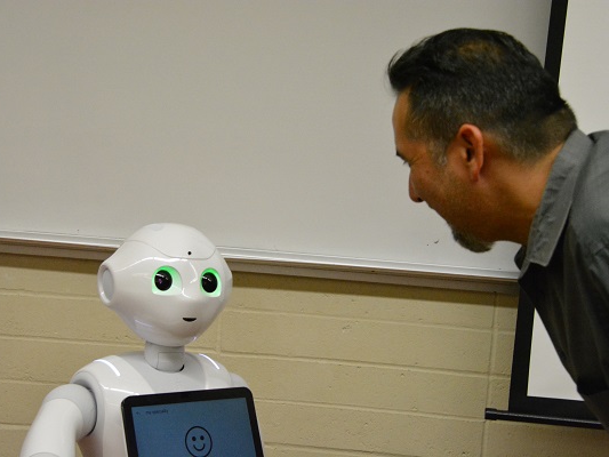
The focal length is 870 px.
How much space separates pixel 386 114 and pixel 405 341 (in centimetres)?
60

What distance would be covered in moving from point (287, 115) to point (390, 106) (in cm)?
27

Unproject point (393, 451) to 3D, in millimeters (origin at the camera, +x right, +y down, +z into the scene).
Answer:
(235, 590, 2288)

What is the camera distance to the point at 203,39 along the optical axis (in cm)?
228

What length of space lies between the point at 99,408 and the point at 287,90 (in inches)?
42.8

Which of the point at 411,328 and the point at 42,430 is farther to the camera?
the point at 411,328

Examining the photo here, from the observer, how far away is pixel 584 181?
47.1 inches

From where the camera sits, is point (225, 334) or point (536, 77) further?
point (225, 334)

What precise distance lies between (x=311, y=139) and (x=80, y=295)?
0.74 m

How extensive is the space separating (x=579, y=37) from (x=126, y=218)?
126 cm

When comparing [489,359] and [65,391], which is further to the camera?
[489,359]

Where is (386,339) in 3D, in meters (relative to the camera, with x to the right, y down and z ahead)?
(0.22, 0.29, 2.28)

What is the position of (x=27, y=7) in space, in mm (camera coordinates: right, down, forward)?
(-733, -586, 2284)

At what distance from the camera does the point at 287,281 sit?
2281mm

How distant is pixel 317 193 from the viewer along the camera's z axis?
7.49 ft

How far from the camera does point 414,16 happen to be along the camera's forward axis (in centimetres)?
228

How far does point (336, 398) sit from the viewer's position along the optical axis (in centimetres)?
229

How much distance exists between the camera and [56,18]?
228cm

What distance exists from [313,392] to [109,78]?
0.99 m

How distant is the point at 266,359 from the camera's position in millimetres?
2284

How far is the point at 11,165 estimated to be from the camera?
2287 millimetres
